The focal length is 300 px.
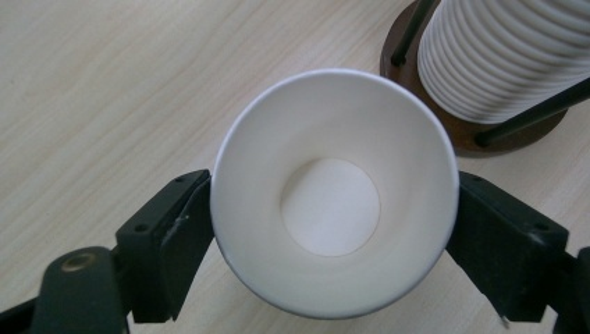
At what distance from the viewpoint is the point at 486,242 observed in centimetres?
7.4

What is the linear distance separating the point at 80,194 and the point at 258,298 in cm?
11.5

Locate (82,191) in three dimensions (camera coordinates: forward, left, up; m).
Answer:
(0.168, 0.119, -0.013)

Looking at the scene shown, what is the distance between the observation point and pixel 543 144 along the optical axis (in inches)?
6.86

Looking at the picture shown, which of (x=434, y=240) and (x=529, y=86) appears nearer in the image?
(x=434, y=240)

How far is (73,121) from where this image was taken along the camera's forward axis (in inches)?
6.94

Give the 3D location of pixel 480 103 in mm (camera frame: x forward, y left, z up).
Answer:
(147, -91, 31)

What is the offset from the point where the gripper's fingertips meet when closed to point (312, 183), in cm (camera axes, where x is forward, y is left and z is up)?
(2.8, 0.2, 0.0)

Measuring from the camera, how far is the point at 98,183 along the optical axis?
0.169 meters

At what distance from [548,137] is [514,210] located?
146 millimetres

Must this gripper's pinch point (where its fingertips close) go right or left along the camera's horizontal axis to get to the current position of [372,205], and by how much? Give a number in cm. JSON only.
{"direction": "right", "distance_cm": 2.5}

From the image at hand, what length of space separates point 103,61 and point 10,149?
72mm

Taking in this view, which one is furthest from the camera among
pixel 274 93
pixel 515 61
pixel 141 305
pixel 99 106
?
pixel 99 106

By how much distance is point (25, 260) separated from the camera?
6.32 inches

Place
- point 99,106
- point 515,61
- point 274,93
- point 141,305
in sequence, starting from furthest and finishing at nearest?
1. point 99,106
2. point 515,61
3. point 274,93
4. point 141,305

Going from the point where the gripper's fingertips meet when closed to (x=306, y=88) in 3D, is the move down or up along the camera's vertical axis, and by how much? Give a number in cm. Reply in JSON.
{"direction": "up", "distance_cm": 3.2}

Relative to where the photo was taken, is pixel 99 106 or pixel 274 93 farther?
pixel 99 106

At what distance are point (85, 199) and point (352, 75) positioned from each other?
16.1 centimetres

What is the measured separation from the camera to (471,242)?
0.080 m

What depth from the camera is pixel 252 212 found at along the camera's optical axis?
105mm

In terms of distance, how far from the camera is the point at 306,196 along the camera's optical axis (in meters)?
0.141

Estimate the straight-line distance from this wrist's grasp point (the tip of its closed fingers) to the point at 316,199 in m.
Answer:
0.028

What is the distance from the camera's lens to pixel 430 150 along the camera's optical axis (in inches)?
3.52

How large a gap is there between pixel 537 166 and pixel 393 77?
3.84 inches

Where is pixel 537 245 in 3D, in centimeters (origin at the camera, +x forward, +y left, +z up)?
(6.0, -4.9, -1.6)

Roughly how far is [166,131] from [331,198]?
10.5cm
